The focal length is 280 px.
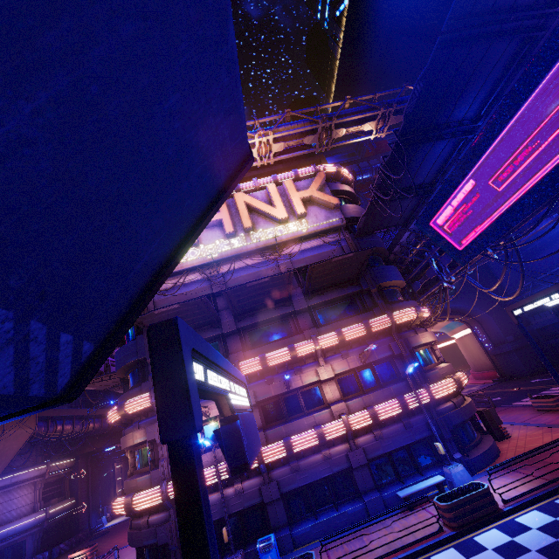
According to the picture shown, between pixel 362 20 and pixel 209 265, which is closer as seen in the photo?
pixel 209 265

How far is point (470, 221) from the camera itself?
16531mm

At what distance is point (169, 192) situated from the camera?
3.79m

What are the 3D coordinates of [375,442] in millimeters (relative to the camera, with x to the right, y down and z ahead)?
(5381, 9166, 15727)

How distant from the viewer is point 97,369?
12.7 feet

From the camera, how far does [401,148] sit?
14086 millimetres

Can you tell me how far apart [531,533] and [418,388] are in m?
7.41

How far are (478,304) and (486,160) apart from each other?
35.4 metres

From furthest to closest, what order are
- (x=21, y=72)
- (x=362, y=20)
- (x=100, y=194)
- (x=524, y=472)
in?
(x=362, y=20) > (x=524, y=472) > (x=100, y=194) > (x=21, y=72)

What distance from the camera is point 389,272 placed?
20.6 metres

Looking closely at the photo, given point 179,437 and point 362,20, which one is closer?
point 179,437

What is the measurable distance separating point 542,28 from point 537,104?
8.21 ft

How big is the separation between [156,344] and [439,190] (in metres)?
19.2

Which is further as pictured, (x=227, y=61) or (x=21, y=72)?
(x=227, y=61)

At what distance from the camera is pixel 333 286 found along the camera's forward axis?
1944 cm

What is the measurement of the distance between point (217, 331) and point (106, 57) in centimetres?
1712

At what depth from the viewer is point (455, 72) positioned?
11234 mm

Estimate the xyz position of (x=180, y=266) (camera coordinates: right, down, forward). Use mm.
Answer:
(-6844, -874, 19297)

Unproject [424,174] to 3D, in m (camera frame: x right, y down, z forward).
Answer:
(8.65, -6.26, 16.62)

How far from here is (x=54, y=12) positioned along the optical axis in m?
1.97

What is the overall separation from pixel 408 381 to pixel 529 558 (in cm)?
862

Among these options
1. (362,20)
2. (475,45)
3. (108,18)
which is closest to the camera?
(108,18)

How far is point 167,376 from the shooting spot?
91.3 inches
